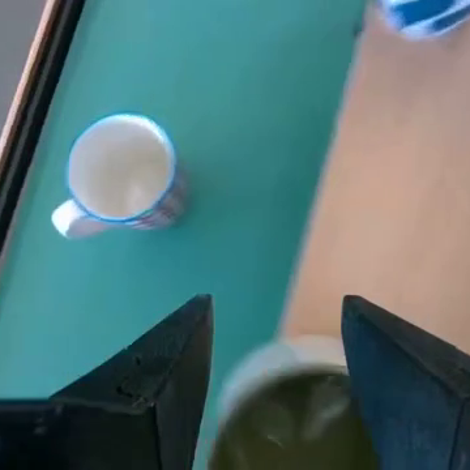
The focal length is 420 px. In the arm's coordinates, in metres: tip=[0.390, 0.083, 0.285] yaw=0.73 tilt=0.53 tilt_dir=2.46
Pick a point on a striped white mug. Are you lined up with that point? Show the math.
Striped white mug: at (124, 178)
Spot straight below the gripper: (281, 313)
Offset right in the picture ~ -0.121 m
Offset up in the picture ~ 0.107 m
Picture right, in the arm's axes = (cos(yaw), sin(yaw)) = (cos(0.73), sin(0.73)) = (0.745, 0.667)
Picture up, in the arm's axes = (-sin(yaw), cos(yaw)) = (-0.667, 0.745)
Move = offset right * picture right + offset up * picture up = -0.121 * (0.745, 0.667) + 0.107 * (-0.667, 0.745) = (-0.162, -0.001) m
Target = tip + move = (0.390, 0.083) + (-0.162, -0.001) = (0.228, 0.082) m
Distance to move = sqrt((-0.162)**2 + (-0.001)**2) = 0.162 m
Lined up (within 0.02 m)? 0.162 >= 0.02, so no
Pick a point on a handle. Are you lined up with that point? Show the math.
Handle: at (77, 226)
Spot straight below the gripper: (281, 313)
Offset right in the picture ~ -0.152 m
Offset up in the picture ~ 0.067 m
Picture right, in the arm's axes = (cos(yaw), sin(yaw)) = (cos(0.73), sin(0.73)) = (0.745, 0.667)
Picture up, in the arm's axes = (-sin(yaw), cos(yaw)) = (-0.667, 0.745)
Move = offset right * picture right + offset up * picture up = -0.152 * (0.745, 0.667) + 0.067 * (-0.667, 0.745) = (-0.158, -0.051) m
Target = tip + move = (0.390, 0.083) + (-0.158, -0.051) = (0.232, 0.032) m
Distance to move = sqrt((-0.158)**2 + (-0.051)**2) = 0.166 m
Lined up (within 0.02 m)? 0.166 >= 0.02, so no
